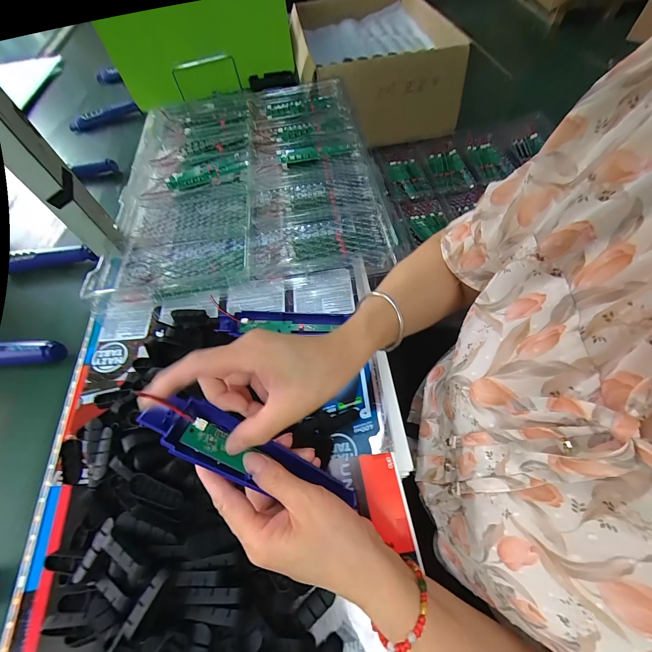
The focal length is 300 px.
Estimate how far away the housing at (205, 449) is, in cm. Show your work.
Endpoints: (151, 408), (353, 508)
True size ≈ 17.3 cm
Apparent size = √((353 - 151)² + (508 - 408)²) = 225 px
Depth = focal length × true size / apparent size = 300 × 17.3 / 225 = 23.1 cm
